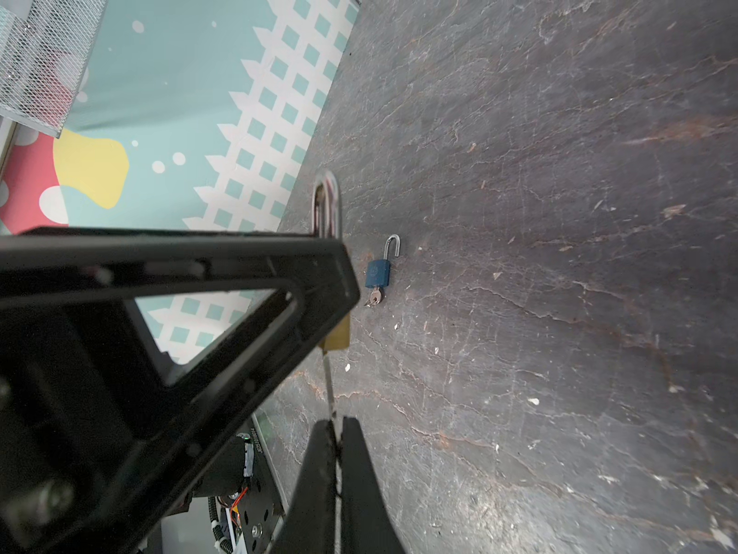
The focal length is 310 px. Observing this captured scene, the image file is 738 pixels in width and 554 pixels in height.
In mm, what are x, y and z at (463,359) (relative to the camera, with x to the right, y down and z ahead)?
(64, 54, 227)

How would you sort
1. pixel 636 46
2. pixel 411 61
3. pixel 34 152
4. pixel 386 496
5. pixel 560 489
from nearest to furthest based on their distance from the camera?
pixel 560 489 → pixel 636 46 → pixel 386 496 → pixel 411 61 → pixel 34 152

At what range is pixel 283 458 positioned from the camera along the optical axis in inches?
14.09

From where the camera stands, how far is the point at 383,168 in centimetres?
36.6

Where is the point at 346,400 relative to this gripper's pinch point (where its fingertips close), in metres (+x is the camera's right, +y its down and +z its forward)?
(-0.013, 0.065, 0.210)

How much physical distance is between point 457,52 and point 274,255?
0.349 metres

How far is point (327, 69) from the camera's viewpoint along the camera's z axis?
2.099 ft

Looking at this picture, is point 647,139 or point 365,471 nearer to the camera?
point 365,471

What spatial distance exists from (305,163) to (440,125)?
321 mm

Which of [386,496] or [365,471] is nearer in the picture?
[365,471]

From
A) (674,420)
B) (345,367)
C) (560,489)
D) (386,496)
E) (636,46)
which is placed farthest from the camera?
(345,367)

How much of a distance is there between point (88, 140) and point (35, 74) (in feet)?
0.492

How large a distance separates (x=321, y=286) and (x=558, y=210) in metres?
0.192

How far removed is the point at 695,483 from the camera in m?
0.141

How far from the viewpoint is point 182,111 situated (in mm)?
513

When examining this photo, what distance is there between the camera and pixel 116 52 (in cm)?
44.4

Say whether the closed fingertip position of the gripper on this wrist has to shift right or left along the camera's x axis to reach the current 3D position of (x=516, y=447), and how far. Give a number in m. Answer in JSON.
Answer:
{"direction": "right", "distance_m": 0.093}

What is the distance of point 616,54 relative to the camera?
0.674ft

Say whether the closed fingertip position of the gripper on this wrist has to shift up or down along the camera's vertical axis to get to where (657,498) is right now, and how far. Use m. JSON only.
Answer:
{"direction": "down", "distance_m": 0.040}

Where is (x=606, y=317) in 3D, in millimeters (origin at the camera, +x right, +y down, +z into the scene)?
(121, 19, 175)

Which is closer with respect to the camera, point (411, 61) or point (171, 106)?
point (411, 61)

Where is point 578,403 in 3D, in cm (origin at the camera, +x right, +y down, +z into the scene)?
(10.6, 6.1, 17.4)

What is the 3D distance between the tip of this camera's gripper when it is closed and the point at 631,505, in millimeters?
143

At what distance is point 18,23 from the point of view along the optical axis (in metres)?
0.290

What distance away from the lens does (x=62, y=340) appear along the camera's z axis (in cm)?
5.7

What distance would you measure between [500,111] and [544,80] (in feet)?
0.108

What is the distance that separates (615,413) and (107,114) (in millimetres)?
692
